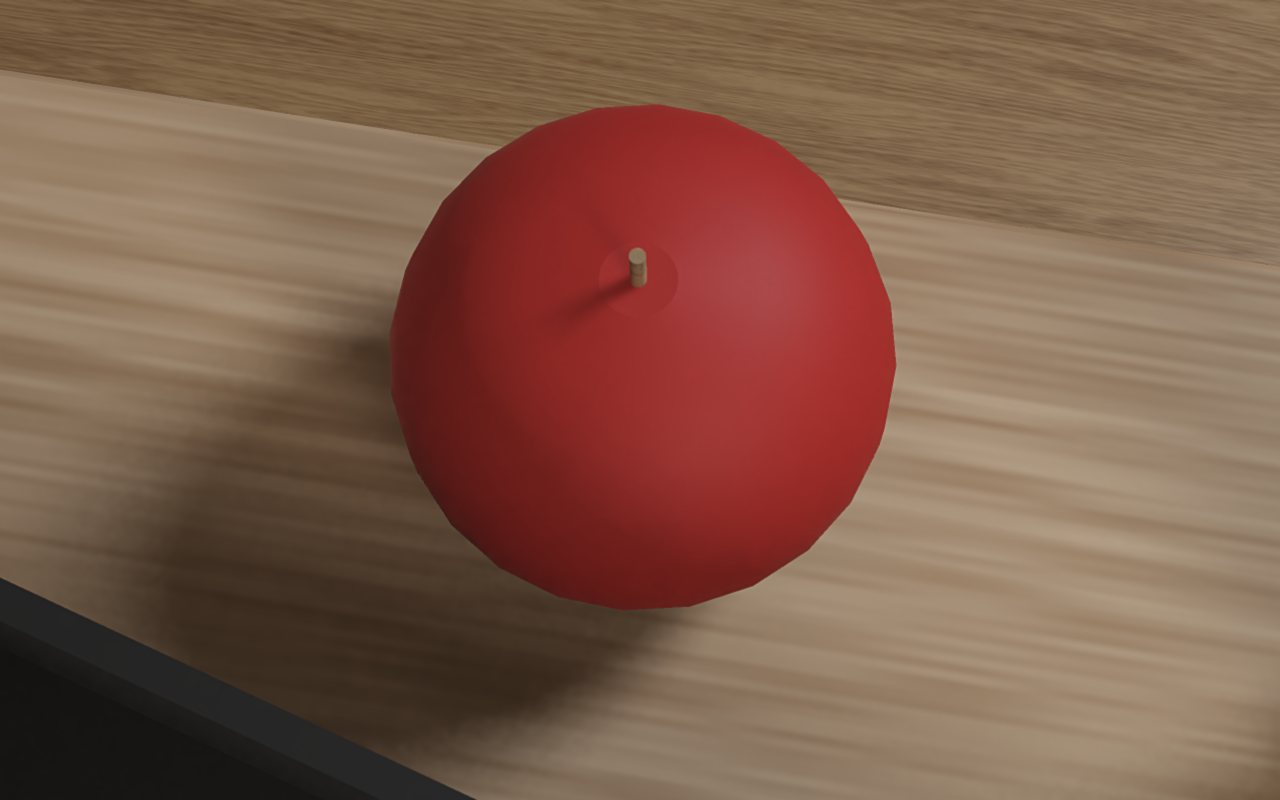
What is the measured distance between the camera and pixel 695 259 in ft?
1.154

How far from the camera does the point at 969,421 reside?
42.4cm

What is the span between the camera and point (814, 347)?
0.355 m

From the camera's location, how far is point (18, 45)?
45.51 inches

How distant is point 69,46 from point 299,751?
88.5cm

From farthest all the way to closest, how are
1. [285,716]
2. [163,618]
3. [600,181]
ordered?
1. [163,618]
2. [600,181]
3. [285,716]

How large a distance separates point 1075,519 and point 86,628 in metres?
0.179

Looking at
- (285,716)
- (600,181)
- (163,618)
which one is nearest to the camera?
(285,716)

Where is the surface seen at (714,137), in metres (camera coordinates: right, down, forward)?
(0.012, -0.042, 0.368)

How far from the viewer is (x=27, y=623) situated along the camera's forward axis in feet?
1.113

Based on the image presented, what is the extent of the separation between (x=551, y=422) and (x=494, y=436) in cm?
1.0

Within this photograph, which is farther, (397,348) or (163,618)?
(163,618)

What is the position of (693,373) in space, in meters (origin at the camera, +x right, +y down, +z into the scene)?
(0.008, -0.004, 0.348)

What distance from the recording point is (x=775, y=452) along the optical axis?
1.162 ft

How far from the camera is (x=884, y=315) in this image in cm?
37.4

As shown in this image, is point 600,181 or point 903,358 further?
point 903,358

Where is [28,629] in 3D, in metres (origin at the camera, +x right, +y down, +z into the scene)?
(-0.090, 0.034, 0.339)

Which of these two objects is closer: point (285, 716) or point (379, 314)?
point (285, 716)

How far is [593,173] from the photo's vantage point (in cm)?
35.9

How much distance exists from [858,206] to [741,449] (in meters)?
0.099

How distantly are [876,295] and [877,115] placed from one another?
2.557 feet

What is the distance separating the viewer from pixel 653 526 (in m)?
0.355

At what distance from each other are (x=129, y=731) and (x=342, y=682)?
3.8 centimetres
